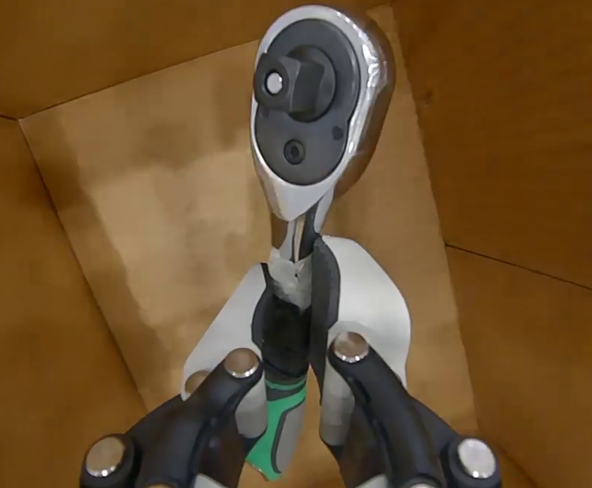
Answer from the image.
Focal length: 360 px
- How far into the scene is the bare box floor at x=153, y=189, counting from the camera? Use a full sentence.
- The estimated depth of the bare box floor at x=153, y=189 from the camera is 8.3 inches.
- Guess how far the ratchet wrench at x=318, y=107 is from the lens. Use a full sentence.
- The distance from the camera to the ratchet wrench at x=318, y=107 is 3.4 inches.
- If I'm looking through this camera, how far away is the spot at pixel x=388, y=31? Use a full sentence.
- Along the camera's viewing axis, the spot at pixel x=388, y=31 is 8.0 inches out.
- Which is farther from the spot the photo was taken from, the spot at pixel x=497, y=32 or the spot at pixel x=25, y=200? Use a full sentence.
- Of the spot at pixel x=497, y=32 and the spot at pixel x=25, y=200, the one farther from the camera is the spot at pixel x=25, y=200.
- Distance of the spot at pixel x=497, y=32 relative to the ratchet wrench at x=318, y=107? Use a full sentence.
- Between the ratchet wrench at x=318, y=107 and the spot at pixel x=497, y=32, the distance is 3.9 inches.
